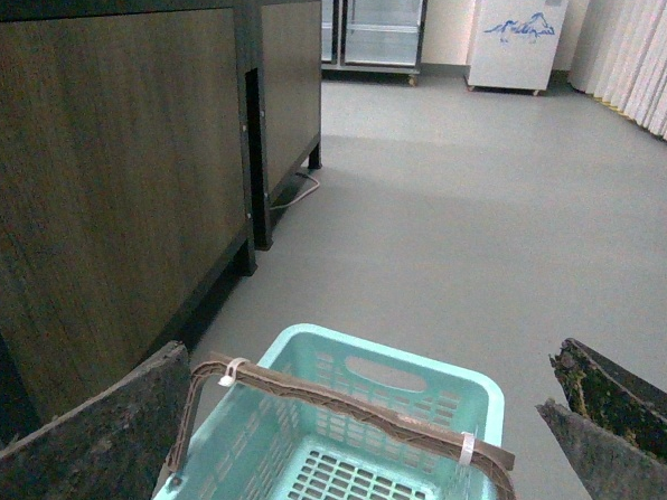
Is the spot at pixel (492,435) nearer the camera than the spot at pixel (252,217), or is it the reverse? -> The spot at pixel (492,435) is in front.
From the camera, how far is the spot at pixel (603,425)? -> Close to 3.3 inches.
Could you estimate how far the spot at pixel (395,359) is from the camera? -> Depth: 20.1 inches.
dist the spot at pixel (87,56) to the spot at pixel (603,425)? -> 20.8 inches or so.
If you stretched a string from the spot at pixel (66,78) straight to the spot at pixel (245,38), how long would it be? -> Approximately 20.3 inches.
The spot at pixel (66,78) — depth? -> I'd estimate 16.7 inches.
Which of the spot at pixel (245,38) and the spot at pixel (87,56) is the camera farther from? -> The spot at pixel (245,38) is further.
